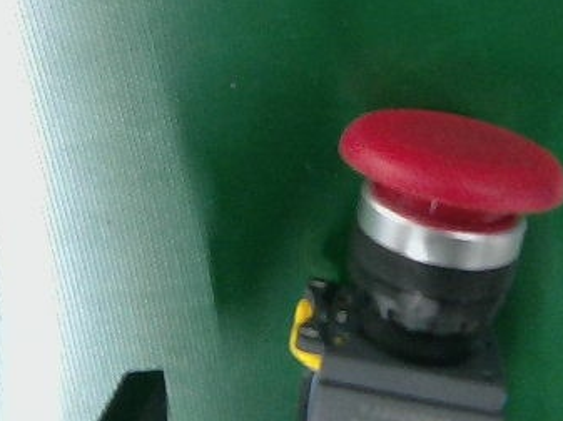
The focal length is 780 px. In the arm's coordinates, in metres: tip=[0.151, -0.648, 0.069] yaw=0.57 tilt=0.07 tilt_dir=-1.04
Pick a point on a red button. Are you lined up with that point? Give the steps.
Red button: at (446, 169)
Going straight down, the gripper lands at: (398, 381)
Offset right in the picture ≈ 0.007 m
Offset up in the picture ≈ 0.050 m
Picture right, in the arm's axes = (cos(yaw), sin(yaw)) = (cos(0.57), sin(0.57)) = (0.842, 0.540)
Picture up, in the arm's axes = (-sin(yaw), cos(yaw)) = (-0.540, 0.842)
Move = offset right × picture right + offset up × picture up = 0.007 × (0.842, 0.540) + 0.050 × (-0.540, 0.842) = (-0.021, 0.046) m
New position = tip + move = (0.151, -0.648) + (-0.021, 0.046) = (0.130, -0.602) m
Distance to move = √((-0.021)² + 0.046²) = 0.051 m
Lined up (within 0.02 m)? 0.051 ≥ 0.02, so no
